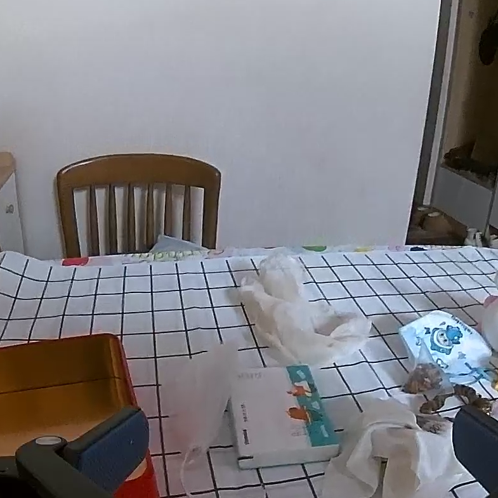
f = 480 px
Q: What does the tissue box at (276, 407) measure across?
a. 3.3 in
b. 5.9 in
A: a
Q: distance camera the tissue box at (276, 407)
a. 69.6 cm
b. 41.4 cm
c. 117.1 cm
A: b
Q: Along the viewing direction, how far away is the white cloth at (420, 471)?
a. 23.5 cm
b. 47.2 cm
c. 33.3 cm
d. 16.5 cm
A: c
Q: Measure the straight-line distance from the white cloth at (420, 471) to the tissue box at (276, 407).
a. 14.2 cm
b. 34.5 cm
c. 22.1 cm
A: a
